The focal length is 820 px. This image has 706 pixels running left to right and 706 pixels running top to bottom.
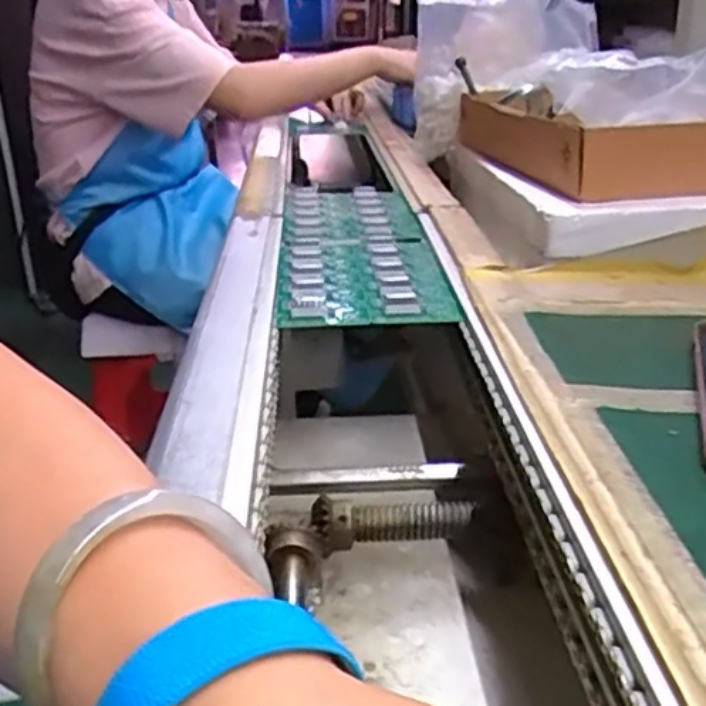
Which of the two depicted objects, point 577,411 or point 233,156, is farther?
point 233,156

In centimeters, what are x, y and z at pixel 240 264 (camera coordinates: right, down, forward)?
(-8.6, -6.8, 62.6)

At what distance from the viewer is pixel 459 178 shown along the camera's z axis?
90.7cm

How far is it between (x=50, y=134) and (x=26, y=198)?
2.633 ft

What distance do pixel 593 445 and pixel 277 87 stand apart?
1.31m

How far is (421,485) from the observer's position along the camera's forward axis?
498 millimetres

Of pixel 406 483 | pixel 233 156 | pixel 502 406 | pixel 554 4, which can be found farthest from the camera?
pixel 233 156

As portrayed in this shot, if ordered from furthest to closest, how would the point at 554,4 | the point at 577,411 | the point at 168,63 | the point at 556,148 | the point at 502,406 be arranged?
1. the point at 168,63
2. the point at 554,4
3. the point at 556,148
4. the point at 502,406
5. the point at 577,411

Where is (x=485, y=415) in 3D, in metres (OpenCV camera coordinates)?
(0.076, 0.036, 0.472)

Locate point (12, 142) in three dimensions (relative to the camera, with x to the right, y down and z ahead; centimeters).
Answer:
(-86.4, -53.3, 206.7)

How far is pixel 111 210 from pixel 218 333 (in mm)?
974

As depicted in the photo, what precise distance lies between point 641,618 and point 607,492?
6.7 cm

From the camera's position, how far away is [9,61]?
80.41 inches

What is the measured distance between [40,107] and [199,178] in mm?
296

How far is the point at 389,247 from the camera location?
2.252ft

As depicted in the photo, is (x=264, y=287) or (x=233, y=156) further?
(x=233, y=156)

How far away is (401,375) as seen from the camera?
3.756ft

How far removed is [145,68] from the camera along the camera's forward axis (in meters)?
1.26

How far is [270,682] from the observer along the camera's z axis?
0.17 m

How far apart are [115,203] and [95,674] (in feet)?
4.24

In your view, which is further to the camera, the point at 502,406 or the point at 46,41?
the point at 46,41

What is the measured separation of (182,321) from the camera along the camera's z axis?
1309mm

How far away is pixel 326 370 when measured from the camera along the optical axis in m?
1.20
